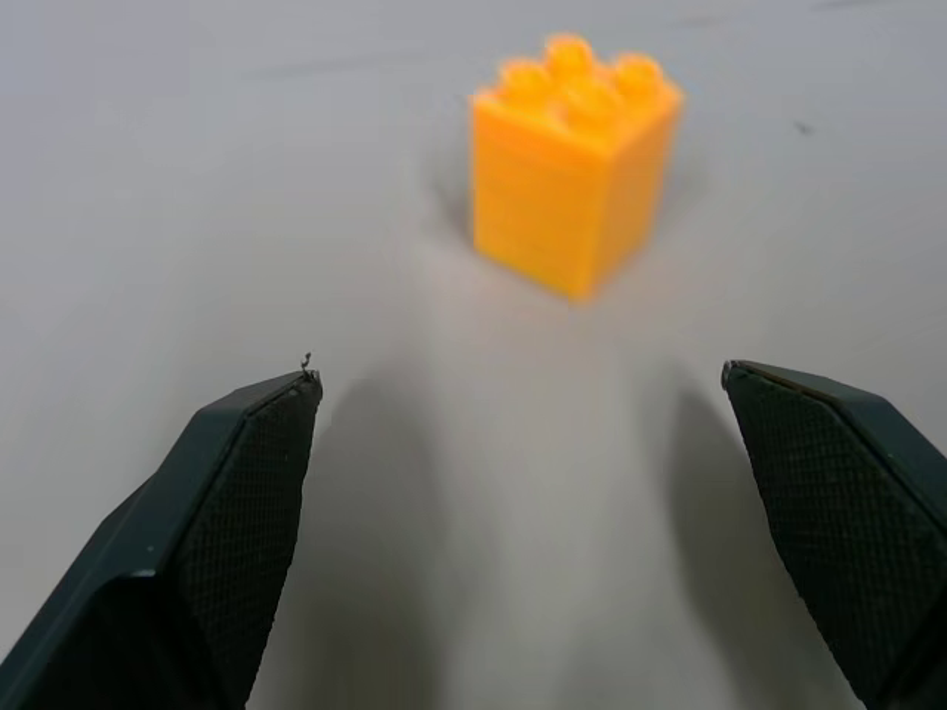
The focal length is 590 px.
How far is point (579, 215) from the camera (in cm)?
10.7
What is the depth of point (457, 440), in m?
0.104
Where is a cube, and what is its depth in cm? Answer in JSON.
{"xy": [574, 154], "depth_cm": 10.1}
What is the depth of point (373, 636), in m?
0.082
